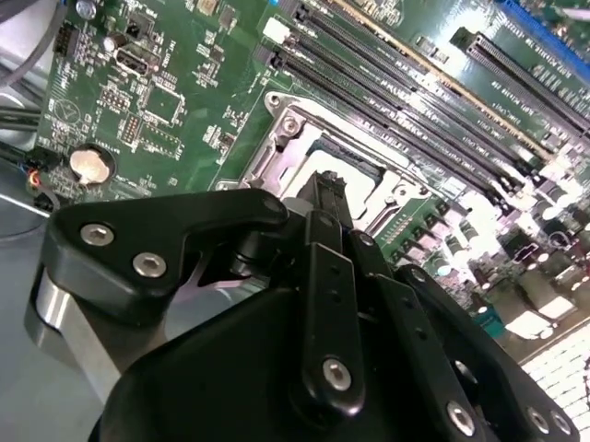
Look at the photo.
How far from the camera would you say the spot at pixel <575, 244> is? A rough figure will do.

about 0.21 m

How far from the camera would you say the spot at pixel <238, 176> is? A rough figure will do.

about 0.20 m

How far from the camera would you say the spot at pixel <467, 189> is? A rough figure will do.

about 0.20 m

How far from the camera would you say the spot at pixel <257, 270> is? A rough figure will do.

about 0.11 m

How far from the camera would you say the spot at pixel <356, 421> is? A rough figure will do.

about 0.06 m

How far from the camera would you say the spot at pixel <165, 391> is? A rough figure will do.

about 0.06 m

